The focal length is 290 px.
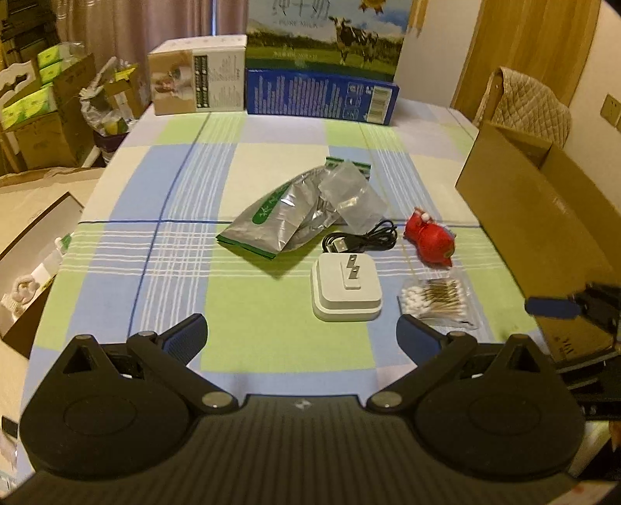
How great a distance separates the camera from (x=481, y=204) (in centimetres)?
36.3

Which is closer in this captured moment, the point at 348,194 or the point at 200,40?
the point at 348,194

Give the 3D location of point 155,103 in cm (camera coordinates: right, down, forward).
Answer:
(-28.1, -27.3, 45.3)

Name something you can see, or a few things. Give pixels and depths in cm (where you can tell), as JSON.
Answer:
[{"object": "small white box", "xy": [198, 74], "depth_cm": 42.9}, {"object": "open cardboard box", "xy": [543, 218], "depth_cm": 25.0}, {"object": "black USB cable", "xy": [361, 239]}, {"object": "open brown box", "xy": [31, 260]}, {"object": "milk carton case", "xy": [324, 58], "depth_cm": 42.5}, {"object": "white plug adapter", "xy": [346, 288], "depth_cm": 24.9}]

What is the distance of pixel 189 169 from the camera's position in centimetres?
37.8

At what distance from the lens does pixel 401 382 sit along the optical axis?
6.7 centimetres

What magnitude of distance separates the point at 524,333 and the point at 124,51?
1.88 meters

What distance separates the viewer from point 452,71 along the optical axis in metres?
0.65

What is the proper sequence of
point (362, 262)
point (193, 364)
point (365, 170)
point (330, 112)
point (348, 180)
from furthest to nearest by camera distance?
point (330, 112)
point (365, 170)
point (348, 180)
point (362, 262)
point (193, 364)

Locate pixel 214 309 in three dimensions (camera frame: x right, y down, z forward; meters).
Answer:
(-0.081, 0.057, 0.253)

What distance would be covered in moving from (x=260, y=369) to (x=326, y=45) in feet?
1.59

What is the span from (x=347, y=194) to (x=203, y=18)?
4.560 feet

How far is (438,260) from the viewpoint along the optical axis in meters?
0.30

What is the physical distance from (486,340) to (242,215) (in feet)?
0.98

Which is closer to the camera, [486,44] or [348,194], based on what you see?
[348,194]

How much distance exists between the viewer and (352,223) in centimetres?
31.9

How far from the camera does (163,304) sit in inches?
9.78

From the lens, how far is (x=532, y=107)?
0.59m
